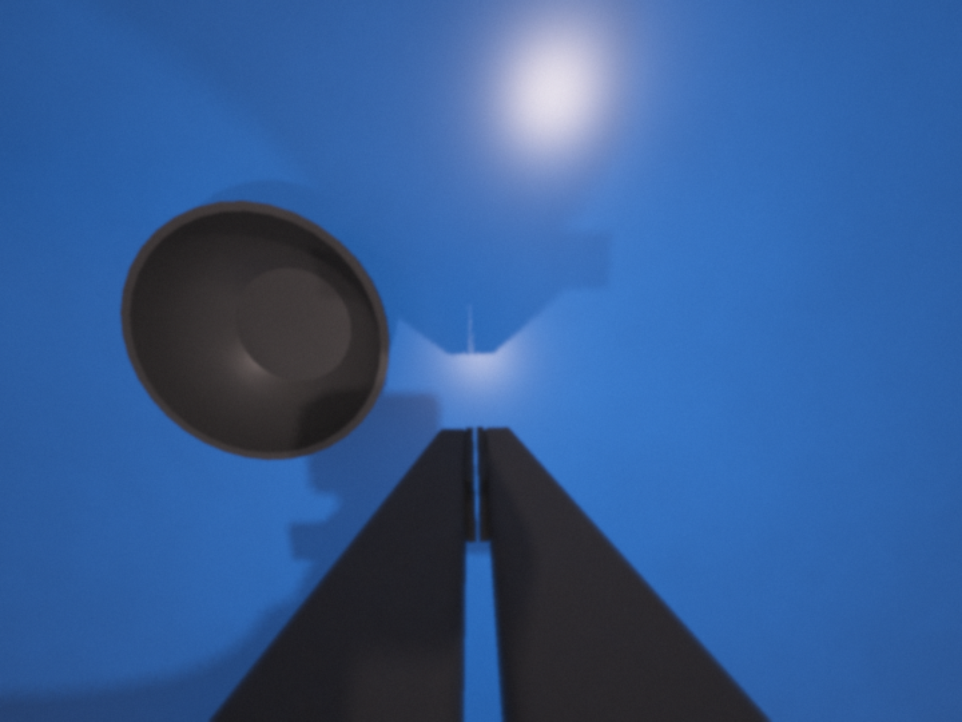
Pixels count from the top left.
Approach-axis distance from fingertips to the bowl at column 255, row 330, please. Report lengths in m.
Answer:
0.068 m
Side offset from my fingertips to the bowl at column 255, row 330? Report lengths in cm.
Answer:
left 8.9 cm
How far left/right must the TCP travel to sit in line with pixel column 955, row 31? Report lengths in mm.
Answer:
right 176 mm
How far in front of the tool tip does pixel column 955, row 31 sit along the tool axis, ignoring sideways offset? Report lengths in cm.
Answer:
6.9 cm
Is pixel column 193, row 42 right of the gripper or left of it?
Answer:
left
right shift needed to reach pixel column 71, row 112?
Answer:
no
